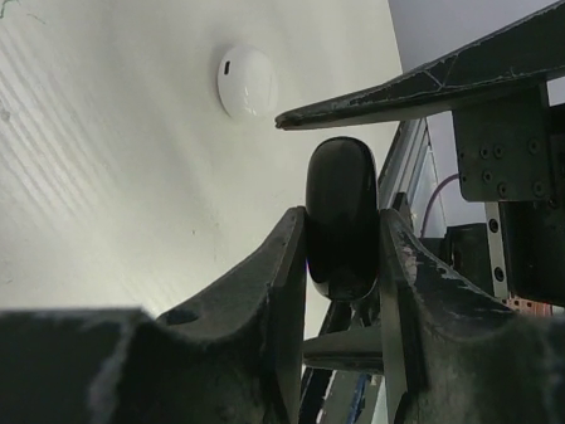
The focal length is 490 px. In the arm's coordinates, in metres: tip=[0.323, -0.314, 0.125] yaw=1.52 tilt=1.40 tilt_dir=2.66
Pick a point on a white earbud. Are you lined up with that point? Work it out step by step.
White earbud: at (246, 78)
Spot straight below the gripper: (69, 226)
Gap right in the picture ~ 0.090 m
Gap up in the picture ~ 0.093 m
Picture right, in the arm's axes = (cos(yaw), sin(yaw)) = (cos(1.52), sin(1.52)) = (0.051, 0.999)
Picture up, in the arm's axes = (-sin(yaw), cos(yaw)) = (-0.999, 0.051)
Move = gap right * picture right + gap up * picture up = 0.090 * (0.051, 0.999) + 0.093 * (-0.999, 0.051) = (-0.088, 0.095) m
Goal = tip + move = (0.323, -0.314) + (-0.088, 0.095) = (0.235, -0.219) m
Distance to move = sqrt((-0.088)**2 + 0.095**2) = 0.129 m
Lined up (within 0.02 m)? 0.129 >= 0.02, so no
